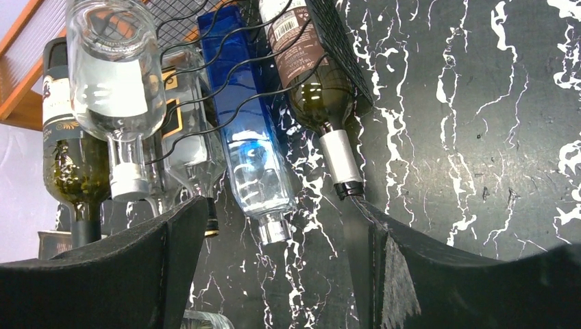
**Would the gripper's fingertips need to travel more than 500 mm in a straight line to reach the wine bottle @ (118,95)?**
No

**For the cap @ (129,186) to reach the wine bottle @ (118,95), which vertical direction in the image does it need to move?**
Up

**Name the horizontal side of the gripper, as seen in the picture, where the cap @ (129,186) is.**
Left

